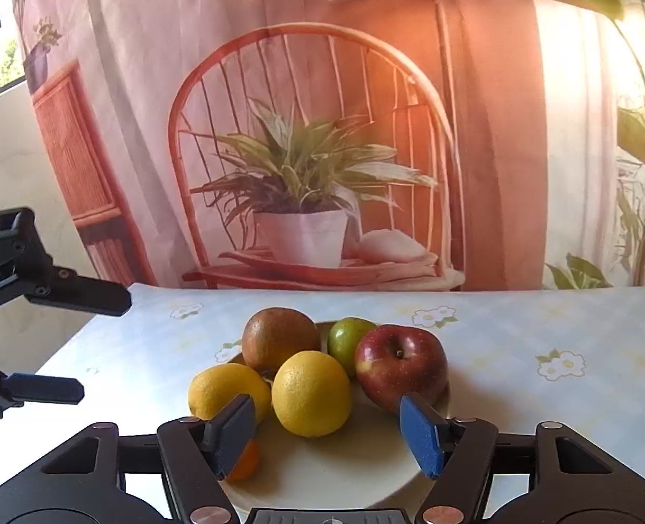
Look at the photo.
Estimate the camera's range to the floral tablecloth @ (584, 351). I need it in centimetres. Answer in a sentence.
The estimated depth of the floral tablecloth @ (584, 351) from the camera is 28.8 centimetres.
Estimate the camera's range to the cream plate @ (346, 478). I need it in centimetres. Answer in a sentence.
The estimated depth of the cream plate @ (346, 478) from the camera is 23.6 centimetres.
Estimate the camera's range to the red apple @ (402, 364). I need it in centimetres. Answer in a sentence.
The estimated depth of the red apple @ (402, 364) from the camera is 25.1 centimetres.
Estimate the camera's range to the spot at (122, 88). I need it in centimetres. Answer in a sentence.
The estimated depth of the spot at (122, 88) from the camera is 53.0 centimetres.
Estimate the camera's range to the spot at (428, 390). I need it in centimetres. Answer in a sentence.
The estimated depth of the spot at (428, 390) from the camera is 24.7 centimetres.
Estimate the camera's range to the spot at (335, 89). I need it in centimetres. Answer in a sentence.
The estimated depth of the spot at (335, 89) from the camera is 44.6 centimetres.
